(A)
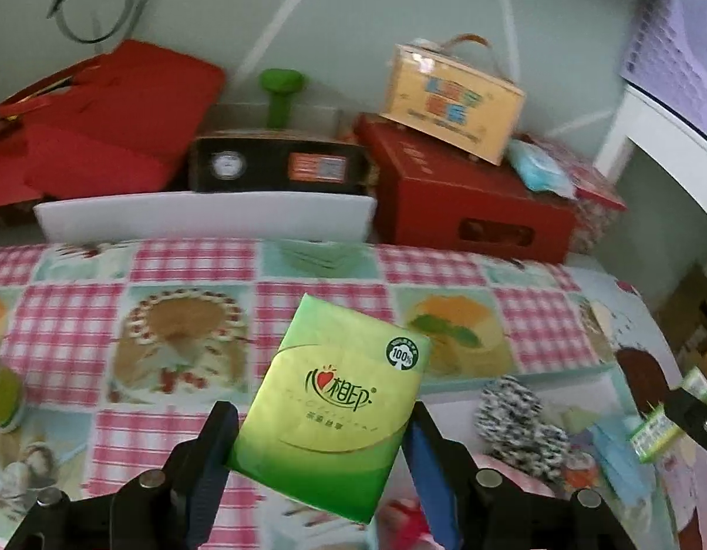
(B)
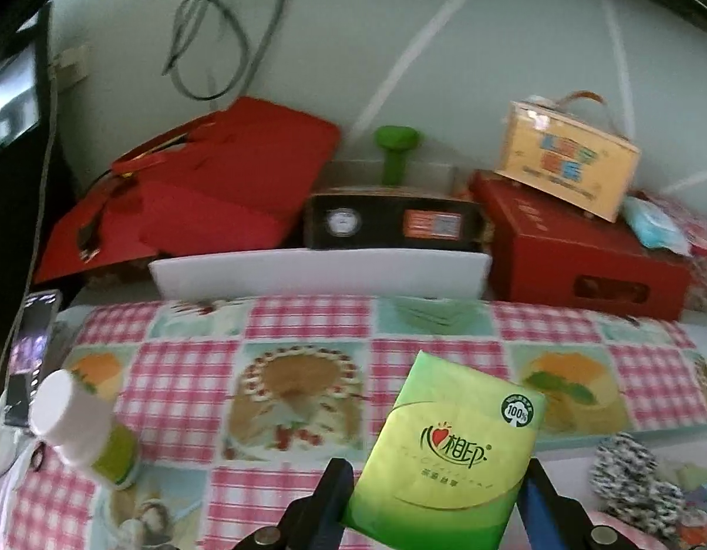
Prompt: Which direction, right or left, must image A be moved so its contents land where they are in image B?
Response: right

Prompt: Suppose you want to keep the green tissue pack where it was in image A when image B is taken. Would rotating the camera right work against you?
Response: no

